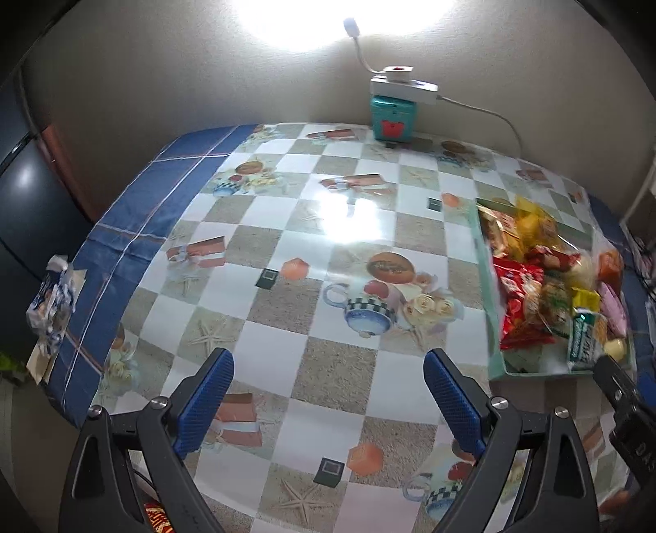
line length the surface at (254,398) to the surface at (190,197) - 0.343 metres.
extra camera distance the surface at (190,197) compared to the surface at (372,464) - 0.202 metres.
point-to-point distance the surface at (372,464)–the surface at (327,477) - 0.038 metres.
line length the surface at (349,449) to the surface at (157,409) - 0.169 metres.
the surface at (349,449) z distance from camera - 0.177 metres.
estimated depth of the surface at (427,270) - 0.267 metres.
